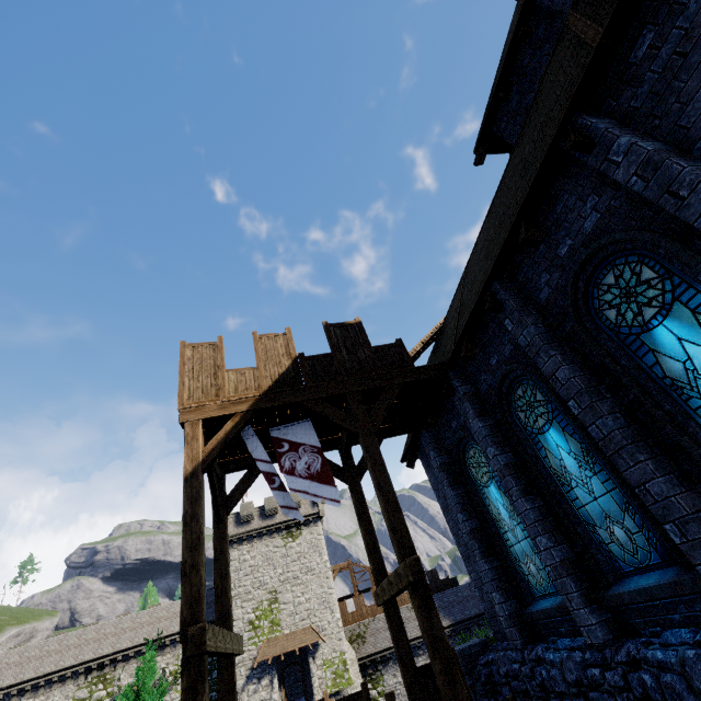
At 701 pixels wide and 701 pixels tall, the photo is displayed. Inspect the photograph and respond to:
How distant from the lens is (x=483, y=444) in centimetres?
836

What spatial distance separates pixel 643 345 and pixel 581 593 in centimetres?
462

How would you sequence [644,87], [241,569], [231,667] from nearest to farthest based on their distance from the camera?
1. [644,87]
2. [231,667]
3. [241,569]

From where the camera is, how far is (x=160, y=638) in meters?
32.7

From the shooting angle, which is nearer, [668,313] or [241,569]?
[668,313]

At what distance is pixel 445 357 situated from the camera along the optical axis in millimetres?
10086

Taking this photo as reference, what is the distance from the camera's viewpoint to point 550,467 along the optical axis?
23.3 ft

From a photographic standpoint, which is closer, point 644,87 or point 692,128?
point 692,128

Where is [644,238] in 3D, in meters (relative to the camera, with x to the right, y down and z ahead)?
(3.90, -1.49, 4.65)

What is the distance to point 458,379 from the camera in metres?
9.32

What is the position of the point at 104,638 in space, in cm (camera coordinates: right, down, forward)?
(-2280, 2666, 3250)

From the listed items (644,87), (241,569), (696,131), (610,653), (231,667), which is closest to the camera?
(696,131)

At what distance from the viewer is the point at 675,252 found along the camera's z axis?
4340mm

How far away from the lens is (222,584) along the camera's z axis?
332 inches

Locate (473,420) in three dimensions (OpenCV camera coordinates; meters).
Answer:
(3.03, 1.71, 8.62)

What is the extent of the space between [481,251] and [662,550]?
274 inches

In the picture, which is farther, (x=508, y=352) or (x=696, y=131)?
(x=508, y=352)

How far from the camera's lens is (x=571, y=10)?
6750mm

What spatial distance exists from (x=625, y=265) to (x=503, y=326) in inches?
110

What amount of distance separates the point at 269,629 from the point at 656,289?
39675 mm

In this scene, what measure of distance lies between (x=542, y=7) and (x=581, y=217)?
759 cm

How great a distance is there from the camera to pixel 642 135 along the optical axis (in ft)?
14.9

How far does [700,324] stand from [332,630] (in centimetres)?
3889
